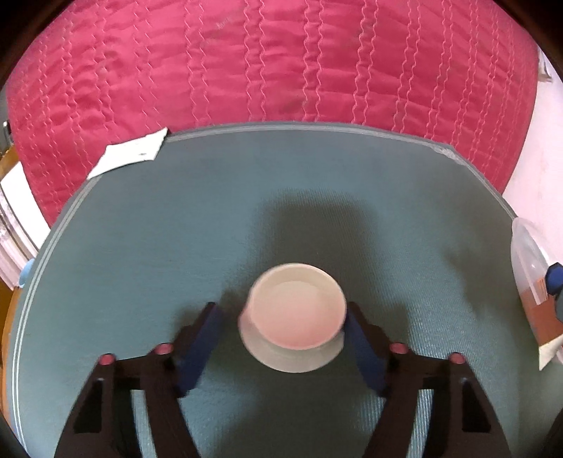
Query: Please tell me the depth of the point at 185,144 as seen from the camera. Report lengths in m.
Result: Roughly 0.289 m.
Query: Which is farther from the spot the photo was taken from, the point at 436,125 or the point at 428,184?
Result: The point at 436,125.
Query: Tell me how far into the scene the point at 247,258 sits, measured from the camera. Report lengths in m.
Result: Roughly 0.156 m.
